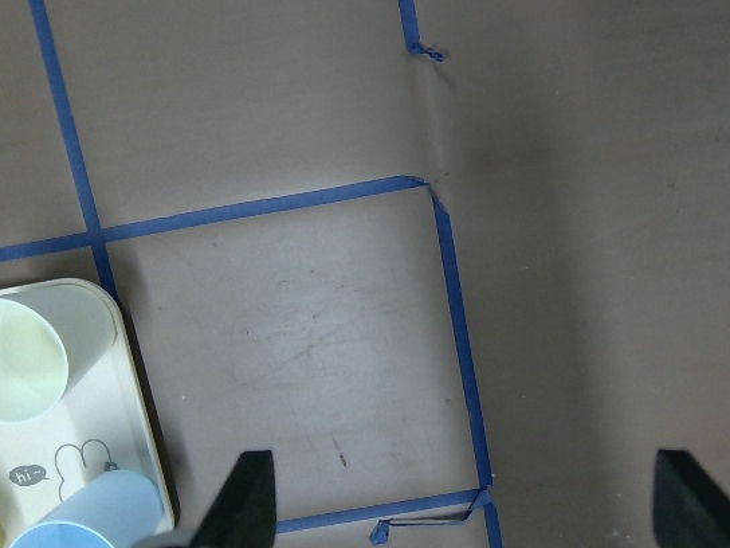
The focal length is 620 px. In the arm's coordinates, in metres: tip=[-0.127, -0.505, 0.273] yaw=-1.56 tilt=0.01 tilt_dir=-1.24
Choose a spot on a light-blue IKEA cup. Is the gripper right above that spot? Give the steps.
Light-blue IKEA cup: at (116, 511)
Where the gripper would land: (438, 277)
Offset right in the picture ~ -0.217 m
Offset up in the picture ~ -0.143 m
Picture right, in the arm's axes = (cos(yaw), sin(yaw)) = (cos(-1.56), sin(-1.56)) = (0.011, -1.000)
Picture up, in the arm's axes = (-sin(yaw), cos(yaw)) = (1.000, 0.011)
Move = offset right * picture right + offset up * picture up = -0.217 * (0.011, -1.000) + (-0.143) * (1.000, 0.011) = (-0.145, 0.215) m
Target = tip + move = (-0.127, -0.505) + (-0.145, 0.215) = (-0.272, -0.290) m
Length of the move = sqrt((-0.145)**2 + 0.215**2) = 0.259 m
Lined up (within 0.02 m)? 0.259 >= 0.02, so no
